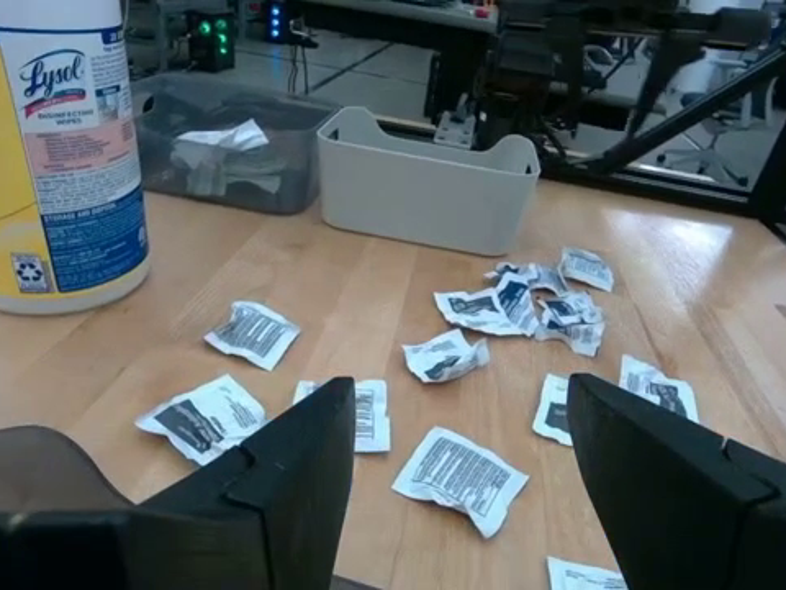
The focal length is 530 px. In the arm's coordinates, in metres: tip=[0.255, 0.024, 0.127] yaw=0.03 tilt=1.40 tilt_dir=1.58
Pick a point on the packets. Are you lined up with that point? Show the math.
Packets: at (452, 354)
Where the gripper would land, going straight down: below the image
Gap right in the image: about 0.037 m
Gap up in the image: about 0.194 m
Image right, in the arm's axes = (cos(yaw), sin(yaw)) = (cos(0.03), sin(0.03)) = (1.000, 0.030)
Image up, in the arm's axes = (-sin(yaw), cos(yaw)) = (-0.030, 1.000)
Move = gap right * image right + gap up * image up = 0.037 * (1.000, 0.030) + 0.194 * (-0.030, 1.000) = (0.031, 0.195) m
Target = tip + move = (0.255, 0.024) + (0.031, 0.195) = (0.286, 0.219) m
Distance to move = sqrt(0.031^2 + 0.195^2) = 0.197 m
Lined up (within 0.02 m)? 0.197 >= 0.02, so no
